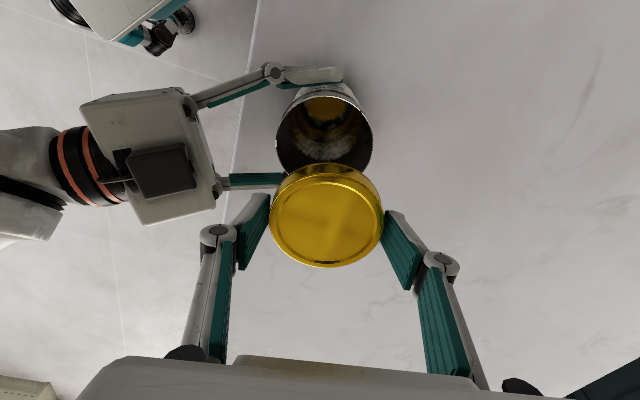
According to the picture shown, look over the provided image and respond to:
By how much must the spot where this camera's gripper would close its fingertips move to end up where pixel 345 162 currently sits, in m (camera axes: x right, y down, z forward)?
(0.021, -0.056, 0.082)

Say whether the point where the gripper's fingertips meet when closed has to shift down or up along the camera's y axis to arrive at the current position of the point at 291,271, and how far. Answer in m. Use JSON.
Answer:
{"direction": "down", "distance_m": 0.110}

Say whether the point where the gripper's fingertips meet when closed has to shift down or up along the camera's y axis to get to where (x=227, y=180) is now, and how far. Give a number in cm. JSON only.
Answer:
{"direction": "up", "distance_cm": 3.7}

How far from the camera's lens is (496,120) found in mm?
307

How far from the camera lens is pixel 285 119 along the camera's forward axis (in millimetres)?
227

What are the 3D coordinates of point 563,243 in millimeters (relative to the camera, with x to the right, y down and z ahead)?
(390, 70, 403)

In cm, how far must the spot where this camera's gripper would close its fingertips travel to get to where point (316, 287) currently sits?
33.3

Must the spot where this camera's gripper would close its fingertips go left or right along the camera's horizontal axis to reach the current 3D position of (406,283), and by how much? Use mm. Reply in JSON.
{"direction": "right", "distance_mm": 42}

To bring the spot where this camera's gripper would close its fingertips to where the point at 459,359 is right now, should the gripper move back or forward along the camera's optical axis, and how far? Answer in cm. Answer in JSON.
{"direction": "back", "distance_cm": 9.6}

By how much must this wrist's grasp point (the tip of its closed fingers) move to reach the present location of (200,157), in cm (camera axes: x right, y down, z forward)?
(-10.0, -5.2, 3.0)

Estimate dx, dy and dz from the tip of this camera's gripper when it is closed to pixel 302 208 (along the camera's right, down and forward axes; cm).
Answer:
(-1.6, -1.2, -0.3)

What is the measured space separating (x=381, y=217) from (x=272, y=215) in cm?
7.4

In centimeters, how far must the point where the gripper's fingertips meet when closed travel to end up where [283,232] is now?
3.2

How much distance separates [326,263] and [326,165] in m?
0.076

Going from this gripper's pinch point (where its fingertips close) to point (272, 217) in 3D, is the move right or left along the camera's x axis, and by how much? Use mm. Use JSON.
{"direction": "left", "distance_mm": 37}

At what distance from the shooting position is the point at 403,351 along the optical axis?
57.6 cm

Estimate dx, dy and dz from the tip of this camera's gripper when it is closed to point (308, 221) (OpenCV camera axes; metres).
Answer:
(-0.013, -0.003, 0.002)

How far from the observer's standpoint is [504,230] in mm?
393

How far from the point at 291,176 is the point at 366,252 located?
78mm

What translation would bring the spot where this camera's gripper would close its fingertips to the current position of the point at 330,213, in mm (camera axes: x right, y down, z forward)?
(2, -9, -2)
